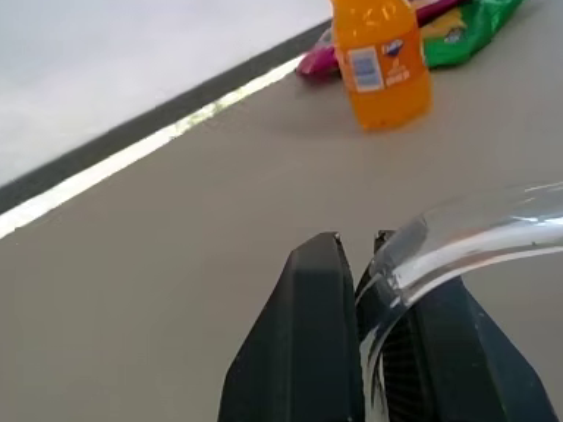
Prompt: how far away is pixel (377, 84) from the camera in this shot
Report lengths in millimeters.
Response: 406 mm.

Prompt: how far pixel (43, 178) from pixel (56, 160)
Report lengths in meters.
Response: Roughly 0.025 m.

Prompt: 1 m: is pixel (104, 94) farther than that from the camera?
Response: no

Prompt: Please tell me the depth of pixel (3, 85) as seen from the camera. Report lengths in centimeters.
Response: Close to 62.9 cm.

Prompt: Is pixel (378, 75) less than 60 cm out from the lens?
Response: yes

